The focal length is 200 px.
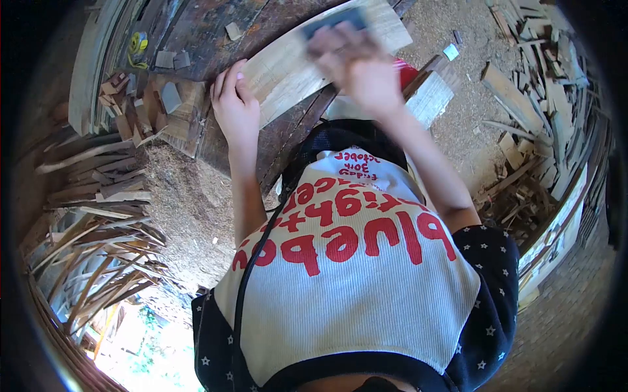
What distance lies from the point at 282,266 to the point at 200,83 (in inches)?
12.59

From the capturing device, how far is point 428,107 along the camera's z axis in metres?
0.557

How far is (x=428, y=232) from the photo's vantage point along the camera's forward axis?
148mm

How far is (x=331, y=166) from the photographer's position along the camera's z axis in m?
0.304

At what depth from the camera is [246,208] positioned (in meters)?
0.298

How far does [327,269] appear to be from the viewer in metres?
0.152

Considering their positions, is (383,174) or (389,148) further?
(389,148)

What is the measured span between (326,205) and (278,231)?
52 mm

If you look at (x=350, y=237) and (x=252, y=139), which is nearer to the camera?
(x=350, y=237)

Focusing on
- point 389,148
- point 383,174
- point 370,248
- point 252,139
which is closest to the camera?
point 370,248

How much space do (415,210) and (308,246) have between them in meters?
0.100

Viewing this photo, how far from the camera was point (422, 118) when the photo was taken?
1.899ft

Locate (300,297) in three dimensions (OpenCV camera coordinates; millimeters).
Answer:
(-14, 79, 147)

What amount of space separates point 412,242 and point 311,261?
0.271 feet

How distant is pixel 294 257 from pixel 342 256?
1.56 inches

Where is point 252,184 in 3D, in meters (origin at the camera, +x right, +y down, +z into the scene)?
(-0.096, -0.021, 0.289)

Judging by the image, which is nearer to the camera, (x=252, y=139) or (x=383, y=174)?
(x=252, y=139)

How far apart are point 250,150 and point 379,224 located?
20.1 centimetres

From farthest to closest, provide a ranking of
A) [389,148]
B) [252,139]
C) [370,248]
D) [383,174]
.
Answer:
[389,148]
[383,174]
[252,139]
[370,248]

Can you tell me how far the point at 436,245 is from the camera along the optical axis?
14.1cm

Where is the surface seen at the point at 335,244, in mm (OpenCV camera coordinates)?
(15, 37, 159)

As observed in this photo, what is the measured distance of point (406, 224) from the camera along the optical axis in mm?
153

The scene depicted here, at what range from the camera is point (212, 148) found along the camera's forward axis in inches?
13.39
